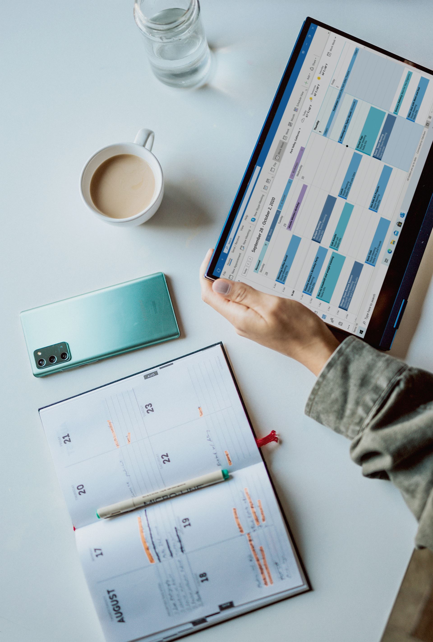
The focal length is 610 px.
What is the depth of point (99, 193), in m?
0.643
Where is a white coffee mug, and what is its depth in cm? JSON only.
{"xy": [136, 151], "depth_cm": 63.6}
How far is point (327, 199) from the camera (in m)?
0.619
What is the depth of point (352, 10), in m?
0.685
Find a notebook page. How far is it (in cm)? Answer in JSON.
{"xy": [148, 433], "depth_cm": 63.9}
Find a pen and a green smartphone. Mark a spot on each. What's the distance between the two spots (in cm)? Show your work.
Pen: at (162, 494), depth: about 62.6 cm
Green smartphone: at (99, 325), depth: about 65.6 cm
Gap in the image plane: about 18.7 cm
Depth gap = 65.6 - 62.6 = 3.0 cm
Total distance = sqrt(gap in the image plane^2 + depth gap^2) = sqrt(18.7^2 + 3.0^2) = 18.9 cm
